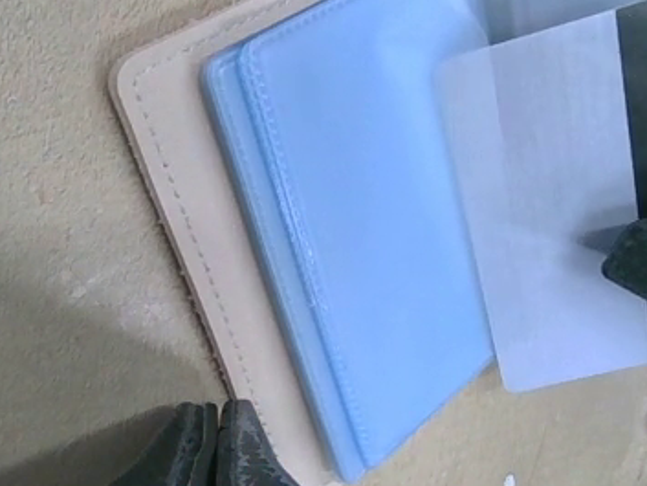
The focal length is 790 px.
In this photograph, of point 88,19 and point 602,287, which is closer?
point 88,19

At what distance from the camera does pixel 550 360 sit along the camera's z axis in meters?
0.187

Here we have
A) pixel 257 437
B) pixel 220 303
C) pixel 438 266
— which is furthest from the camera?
pixel 438 266

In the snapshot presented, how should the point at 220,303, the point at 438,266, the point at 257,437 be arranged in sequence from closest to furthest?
1. the point at 257,437
2. the point at 220,303
3. the point at 438,266

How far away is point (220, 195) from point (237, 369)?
0.034 m

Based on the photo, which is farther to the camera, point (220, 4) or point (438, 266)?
point (438, 266)

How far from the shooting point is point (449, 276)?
17.4 cm

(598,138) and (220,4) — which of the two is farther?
(598,138)

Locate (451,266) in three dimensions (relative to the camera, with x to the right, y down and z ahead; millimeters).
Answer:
(27, 5, 173)

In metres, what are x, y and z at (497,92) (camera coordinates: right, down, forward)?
(0.034, -0.030, 0.162)

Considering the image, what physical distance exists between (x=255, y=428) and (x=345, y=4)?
0.078 m

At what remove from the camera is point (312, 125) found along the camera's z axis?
0.146m

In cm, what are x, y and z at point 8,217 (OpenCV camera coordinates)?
(-4.9, -0.4, 11.8)

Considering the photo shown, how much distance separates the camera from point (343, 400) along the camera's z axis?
16.3 cm

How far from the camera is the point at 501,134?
165mm

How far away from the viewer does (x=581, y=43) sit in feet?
0.516

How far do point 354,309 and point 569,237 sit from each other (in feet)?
0.163

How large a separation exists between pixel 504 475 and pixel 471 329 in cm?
6.6

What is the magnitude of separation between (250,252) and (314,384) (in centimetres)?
3.1

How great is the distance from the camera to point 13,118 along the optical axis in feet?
0.380

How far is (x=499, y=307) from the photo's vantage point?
0.181 meters

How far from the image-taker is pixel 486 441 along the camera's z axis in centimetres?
21.5
